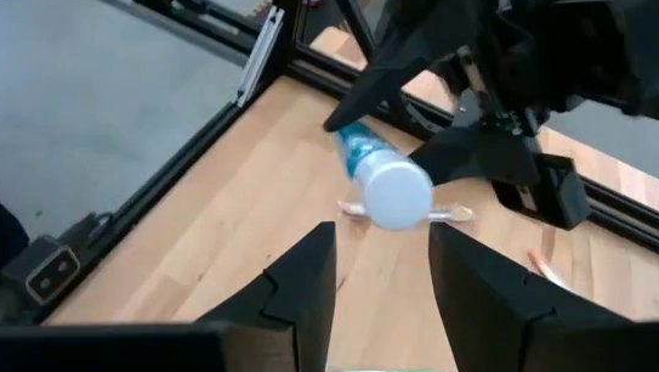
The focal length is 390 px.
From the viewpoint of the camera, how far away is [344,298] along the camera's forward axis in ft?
1.466

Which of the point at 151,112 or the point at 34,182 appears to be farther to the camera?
the point at 151,112

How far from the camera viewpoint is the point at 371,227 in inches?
20.07

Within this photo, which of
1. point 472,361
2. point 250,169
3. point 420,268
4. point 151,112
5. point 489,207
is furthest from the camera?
point 151,112

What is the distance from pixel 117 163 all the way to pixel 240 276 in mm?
1230

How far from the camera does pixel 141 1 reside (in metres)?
0.672

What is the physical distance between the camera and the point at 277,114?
59.5cm

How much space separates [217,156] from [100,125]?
1.260m

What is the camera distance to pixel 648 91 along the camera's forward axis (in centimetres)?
13.3

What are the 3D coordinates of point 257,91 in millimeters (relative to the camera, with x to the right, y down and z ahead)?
(-111, -147, 614)

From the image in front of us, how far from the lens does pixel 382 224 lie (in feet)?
0.407

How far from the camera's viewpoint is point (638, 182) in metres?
0.673

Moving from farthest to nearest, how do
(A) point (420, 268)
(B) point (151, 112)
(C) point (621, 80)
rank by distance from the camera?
1. (B) point (151, 112)
2. (A) point (420, 268)
3. (C) point (621, 80)

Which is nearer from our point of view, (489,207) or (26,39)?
(489,207)

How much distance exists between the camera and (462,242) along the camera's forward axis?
8.9 cm

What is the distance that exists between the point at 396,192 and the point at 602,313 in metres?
0.067

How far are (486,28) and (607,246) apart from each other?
55.8 cm

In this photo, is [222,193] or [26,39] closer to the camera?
[222,193]

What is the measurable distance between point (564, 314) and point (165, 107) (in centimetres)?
178.6

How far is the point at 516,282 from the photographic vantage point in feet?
0.229

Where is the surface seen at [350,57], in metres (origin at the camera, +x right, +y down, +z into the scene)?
(0.038, -0.230, 0.700)

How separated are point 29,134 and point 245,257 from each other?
1.427m

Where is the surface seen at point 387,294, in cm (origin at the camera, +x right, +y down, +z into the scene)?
(6.8, 12.6, 45.9)
